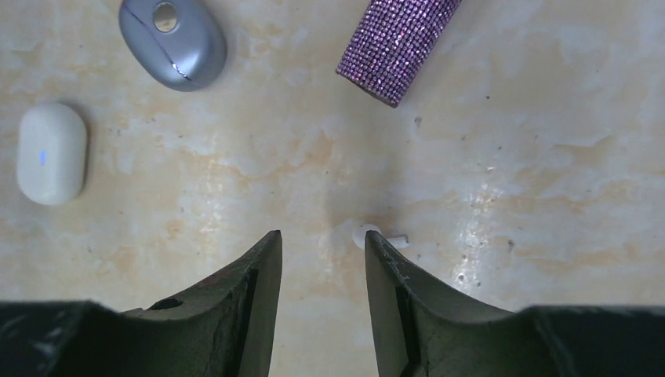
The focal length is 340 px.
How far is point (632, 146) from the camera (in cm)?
16.7
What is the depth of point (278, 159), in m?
0.205
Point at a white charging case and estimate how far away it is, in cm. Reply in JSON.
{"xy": [52, 129], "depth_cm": 21.0}
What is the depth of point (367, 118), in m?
0.192
